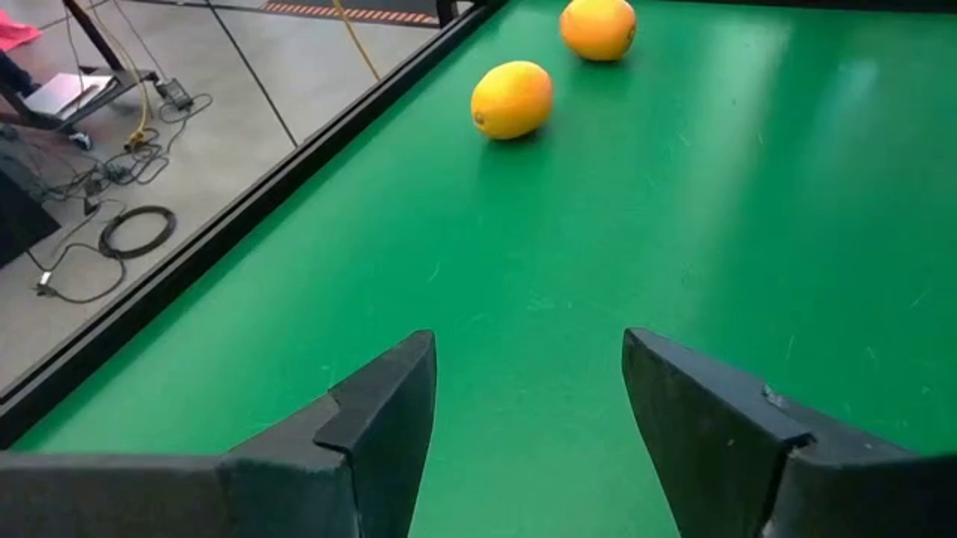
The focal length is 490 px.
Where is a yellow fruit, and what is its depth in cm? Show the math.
Position in the image: (513, 90)
Edge pixels: (471, 100), (551, 100)
Apparent size = 551 - 471 = 80 px
Real size ≈ 6.5 cm
Distance from the camera = focal length · real size / apparent size = 490 · 6.5 / 80 = 39.8 cm
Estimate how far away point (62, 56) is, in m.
2.867
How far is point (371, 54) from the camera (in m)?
2.622
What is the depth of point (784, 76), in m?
0.427
